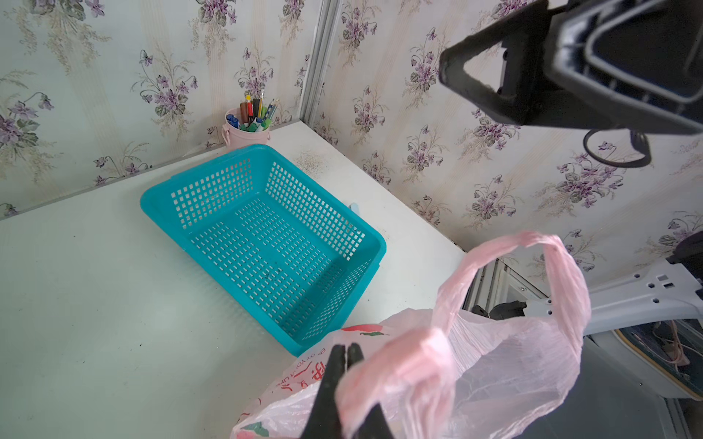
(1) Looking at the image, how far left or right of the fingertips is the teal basket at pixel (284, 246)? Measure in inches.
Solution: left by 5.2
(2) Given the gripper's current pointing direction, how far ahead of the fingertips is the teal basket? Measure in inches.
Solution: 14.8
